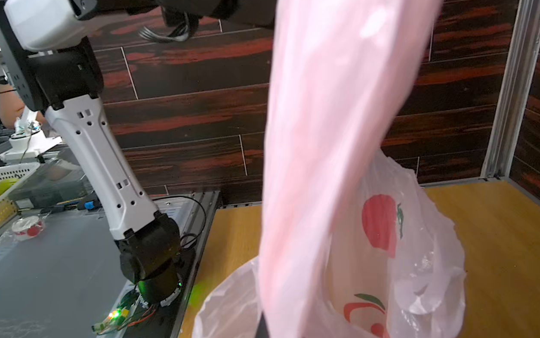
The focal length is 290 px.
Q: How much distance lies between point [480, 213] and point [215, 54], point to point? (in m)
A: About 0.652 m.
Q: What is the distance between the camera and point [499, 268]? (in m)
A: Somewhere near 0.482 m.
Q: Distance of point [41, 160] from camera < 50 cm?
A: no
